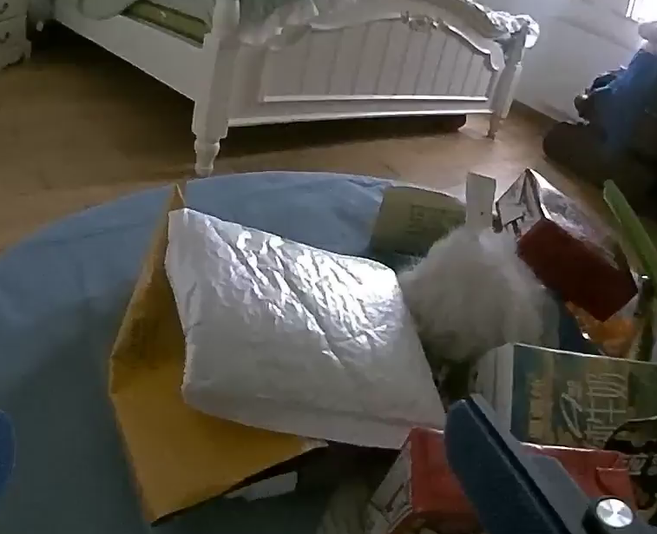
The red carton located at 425,524 has a depth from the camera of 14.3cm.
The yellow envelope located at 156,416 and the red box located at 573,258 differ in depth, and the closer of them is the yellow envelope.
Comparing the white padded mailer located at 295,338 with the blue tabletop located at 35,301, the nearer to the camera is the white padded mailer.
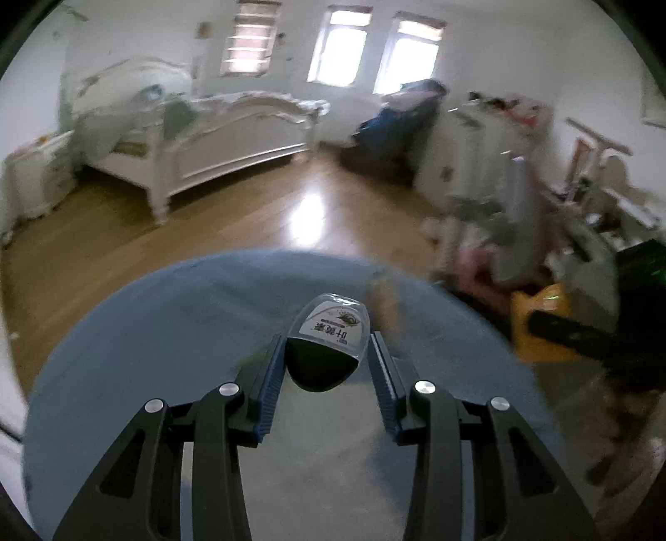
The point at 315,119 has a depth from the camera of 229.2cm.
The round blue table located at 167,333 and the white bed located at 233,137 differ in depth, and the closer of them is the round blue table.
Comparing the point at 298,127 with the point at 243,288, the nearer to the camera is the point at 243,288.
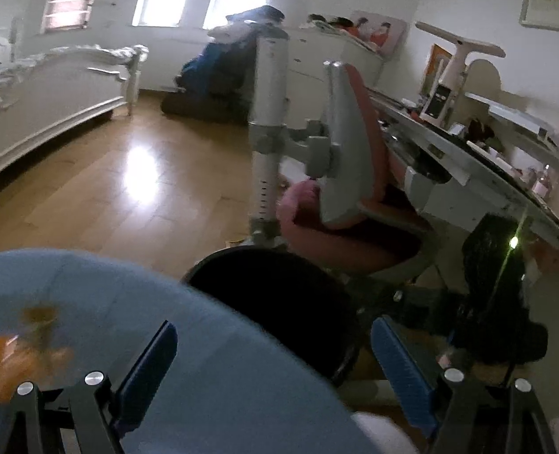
The round light-blue table located at 200,386 has a depth from the camera of 15.9cm.
The black round trash bin located at 280,302 and the wooden floor located at 124,183 differ in depth, and the closer of them is the black round trash bin.
Comparing the point at 275,446 with the point at 422,419, the nearer to the camera is the point at 422,419.
